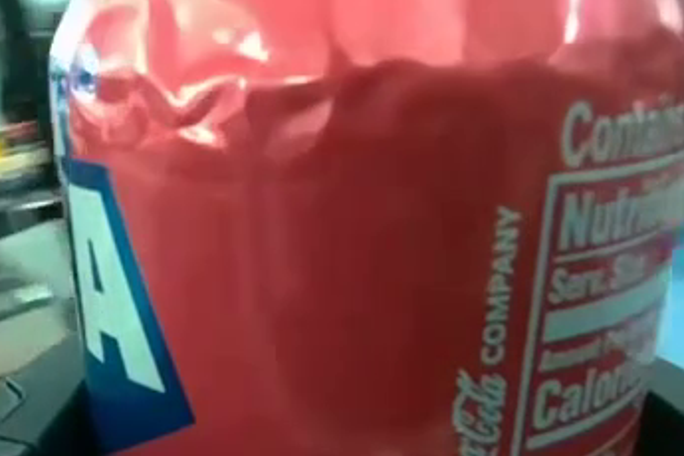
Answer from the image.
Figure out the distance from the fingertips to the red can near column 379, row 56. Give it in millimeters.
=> 64
